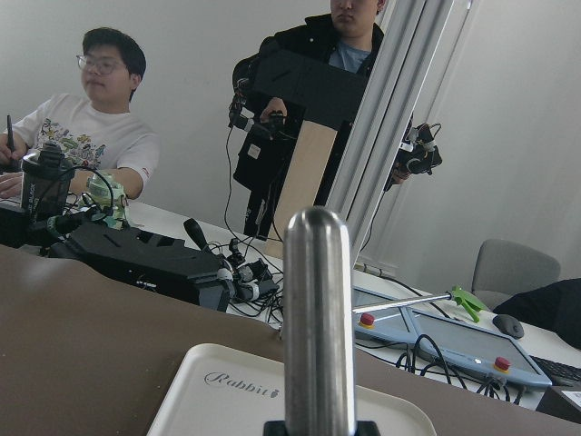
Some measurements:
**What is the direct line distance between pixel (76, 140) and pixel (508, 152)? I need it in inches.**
88.1

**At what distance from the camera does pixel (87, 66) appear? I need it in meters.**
1.429

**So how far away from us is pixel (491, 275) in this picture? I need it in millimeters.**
1958

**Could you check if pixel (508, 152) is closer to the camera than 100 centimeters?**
No

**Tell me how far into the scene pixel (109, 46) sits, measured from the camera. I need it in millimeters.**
1424

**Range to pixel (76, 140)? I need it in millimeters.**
1443

